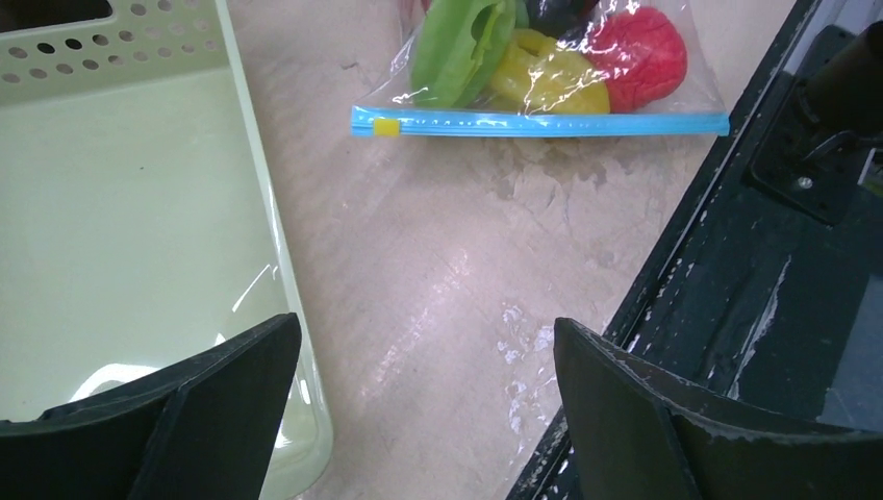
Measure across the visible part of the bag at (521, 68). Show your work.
Actual span ≈ 26.4 cm
Opposite edges: (390, 68), (709, 68)
Span in the image = 709 − 390 = 319 px
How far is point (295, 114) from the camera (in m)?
0.32
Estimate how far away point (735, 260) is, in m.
0.30
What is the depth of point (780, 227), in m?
0.31
